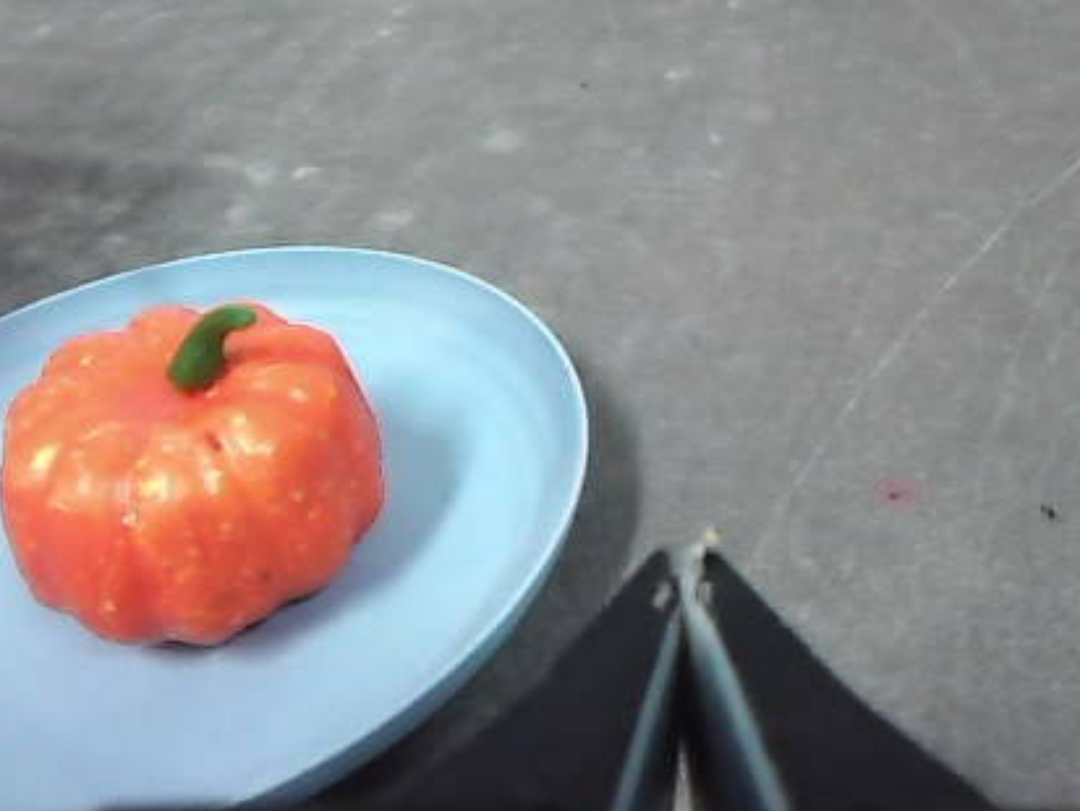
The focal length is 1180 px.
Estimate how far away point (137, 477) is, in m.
0.24
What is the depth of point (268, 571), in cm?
24.9
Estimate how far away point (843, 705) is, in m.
0.09
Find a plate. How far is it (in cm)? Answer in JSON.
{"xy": [482, 432], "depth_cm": 31.8}
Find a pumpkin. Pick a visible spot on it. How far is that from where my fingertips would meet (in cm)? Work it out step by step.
Where the fingertips would meet: pixel (684, 579), depth ≈ 13.4 cm
Pumpkin: pixel (192, 469), depth ≈ 23.7 cm
Forward = object depth - fingertip depth = 23.7 - 13.4 = 10.3 cm
Right of the fingertips ≈ -9.9 cm
Down from the fingertips ≈ -0.2 cm
Total distance = √(forward² + right² + down²) = √(10.3² + (-9.9)² + (-0.2)²) = 14.3 cm
